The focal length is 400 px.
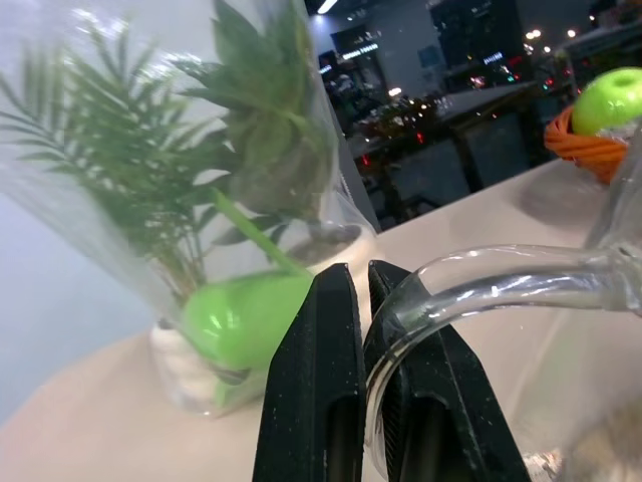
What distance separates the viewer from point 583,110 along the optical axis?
14.54 inches

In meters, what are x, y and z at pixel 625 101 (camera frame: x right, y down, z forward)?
(0.265, -0.124, 0.345)

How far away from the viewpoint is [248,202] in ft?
0.794

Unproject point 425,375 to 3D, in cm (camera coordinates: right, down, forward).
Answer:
(1.6, 2.0, 6.1)

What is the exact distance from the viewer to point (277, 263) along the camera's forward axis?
0.845 ft

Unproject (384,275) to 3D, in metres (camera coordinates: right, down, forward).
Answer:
(0.013, 0.006, 0.080)

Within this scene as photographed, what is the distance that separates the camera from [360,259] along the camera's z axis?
0.300m

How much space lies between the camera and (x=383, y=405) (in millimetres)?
69

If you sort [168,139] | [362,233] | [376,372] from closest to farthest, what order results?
[376,372], [168,139], [362,233]

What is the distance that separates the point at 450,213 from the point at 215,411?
1.109 feet

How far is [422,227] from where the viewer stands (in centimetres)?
47.8

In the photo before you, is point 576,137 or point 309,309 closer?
point 309,309

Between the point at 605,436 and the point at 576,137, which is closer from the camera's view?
the point at 605,436

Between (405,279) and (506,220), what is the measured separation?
365 millimetres

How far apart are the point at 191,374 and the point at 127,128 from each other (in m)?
0.166

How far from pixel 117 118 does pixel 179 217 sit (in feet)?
0.204

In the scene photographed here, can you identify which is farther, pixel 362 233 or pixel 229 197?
pixel 362 233

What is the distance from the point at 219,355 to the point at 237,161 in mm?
113

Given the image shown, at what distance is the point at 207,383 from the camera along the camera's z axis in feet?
0.877

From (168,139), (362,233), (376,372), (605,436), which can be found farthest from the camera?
(362,233)

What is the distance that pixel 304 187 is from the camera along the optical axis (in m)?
0.268

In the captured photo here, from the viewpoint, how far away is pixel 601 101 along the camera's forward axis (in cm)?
35.5

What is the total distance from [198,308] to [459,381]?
0.199 meters
